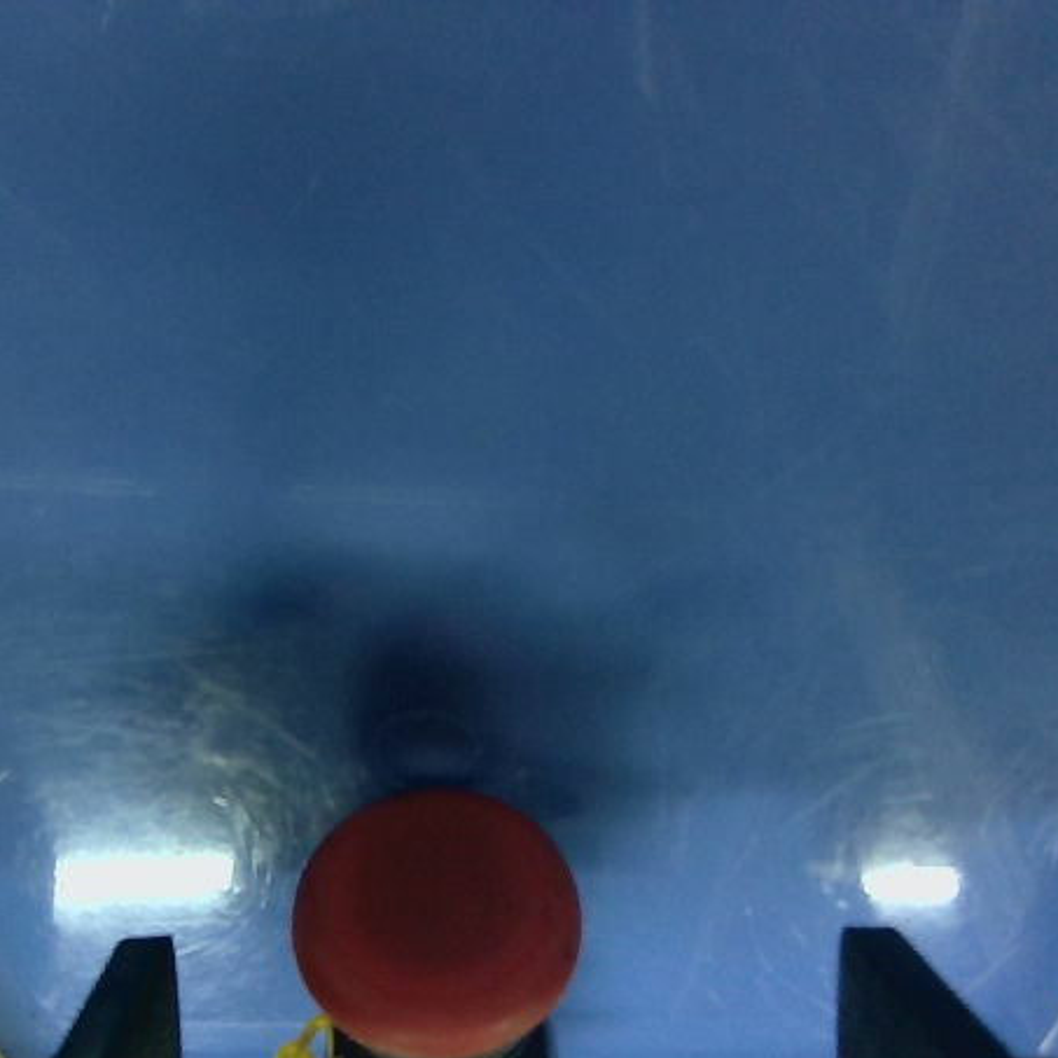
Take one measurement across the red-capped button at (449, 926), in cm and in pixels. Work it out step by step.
Physical size ≈ 3.7 cm
Edges: (295, 926), (580, 926)
Size in the image = 580 − 295 = 285 px
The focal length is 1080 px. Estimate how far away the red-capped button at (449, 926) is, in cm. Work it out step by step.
Depth = focal length × physical size ÷ size in the image = 1080 × 3.7 ÷ 285 = 14.0 cm
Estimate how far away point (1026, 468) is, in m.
0.127
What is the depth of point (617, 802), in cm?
16.2
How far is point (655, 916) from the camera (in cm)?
17.9
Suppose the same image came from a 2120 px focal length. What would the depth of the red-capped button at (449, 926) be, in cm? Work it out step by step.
Depth = focal length × physical size ÷ size in the image = 2120 × 3.7 ÷ 285 = 27.5 cm
